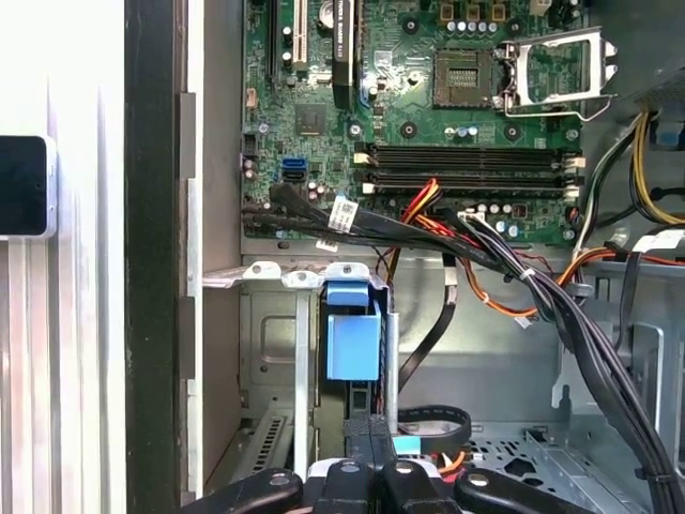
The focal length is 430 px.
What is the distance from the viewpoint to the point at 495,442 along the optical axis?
1.036 feet

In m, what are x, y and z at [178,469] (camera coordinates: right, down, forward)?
(-0.062, 0.079, 0.160)

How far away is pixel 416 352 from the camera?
278mm

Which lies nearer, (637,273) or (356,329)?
(356,329)

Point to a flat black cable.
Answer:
(428, 418)

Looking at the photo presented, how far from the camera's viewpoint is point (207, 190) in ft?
0.783

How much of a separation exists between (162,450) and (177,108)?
0.126 metres

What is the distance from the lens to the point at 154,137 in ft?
0.500

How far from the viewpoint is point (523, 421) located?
333mm

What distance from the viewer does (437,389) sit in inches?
13.09

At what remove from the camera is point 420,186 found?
0.291 meters

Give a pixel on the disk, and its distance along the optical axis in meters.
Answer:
(351, 345), 0.172 meters

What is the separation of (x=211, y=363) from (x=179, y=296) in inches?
4.18

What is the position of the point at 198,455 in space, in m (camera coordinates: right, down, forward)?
(-0.055, 0.076, 0.164)

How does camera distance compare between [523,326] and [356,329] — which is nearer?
[356,329]

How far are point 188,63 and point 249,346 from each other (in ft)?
0.720

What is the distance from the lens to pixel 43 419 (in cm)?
33.6

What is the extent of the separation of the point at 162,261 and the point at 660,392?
256mm

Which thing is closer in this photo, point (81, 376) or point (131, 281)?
point (131, 281)
